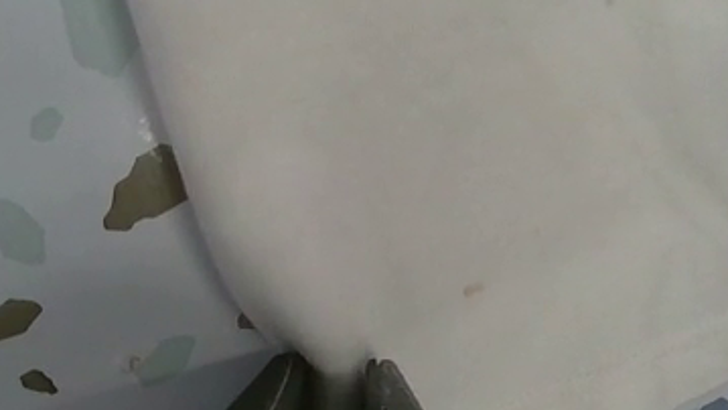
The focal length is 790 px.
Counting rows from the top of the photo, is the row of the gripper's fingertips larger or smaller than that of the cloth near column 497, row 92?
Larger.
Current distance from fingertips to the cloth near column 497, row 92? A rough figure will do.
6 cm.
